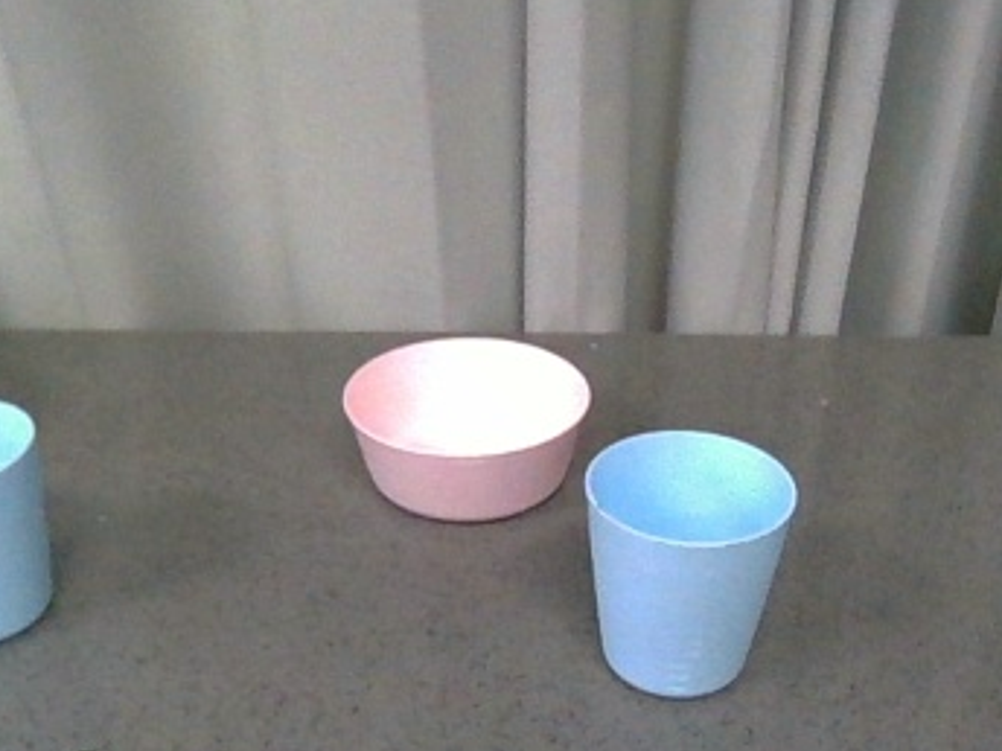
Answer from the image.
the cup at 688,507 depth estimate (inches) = 18
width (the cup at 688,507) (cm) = 6
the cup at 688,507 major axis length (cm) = 10
